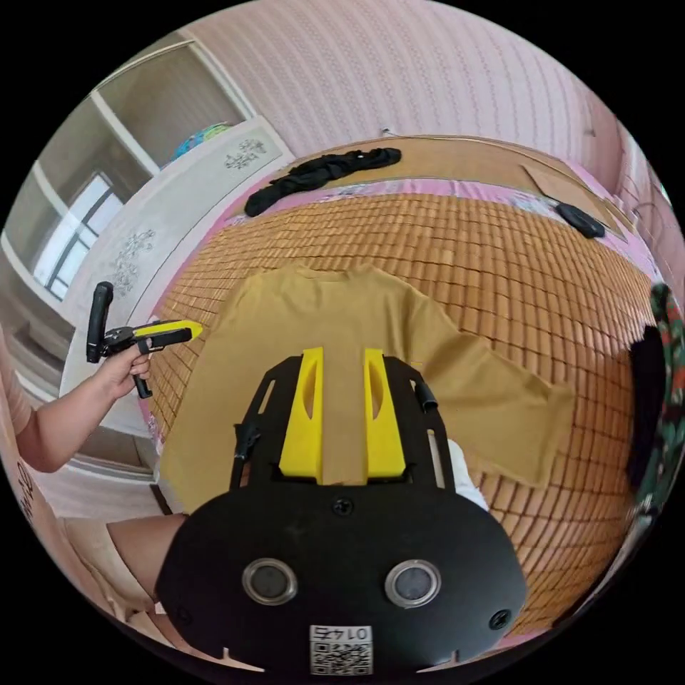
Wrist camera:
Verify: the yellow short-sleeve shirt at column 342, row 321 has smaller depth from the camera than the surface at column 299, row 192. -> yes
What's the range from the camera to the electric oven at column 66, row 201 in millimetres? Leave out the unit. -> not in frame
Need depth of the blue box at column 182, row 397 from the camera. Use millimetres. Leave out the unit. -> not in this picture
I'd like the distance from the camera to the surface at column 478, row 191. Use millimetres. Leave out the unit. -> 366
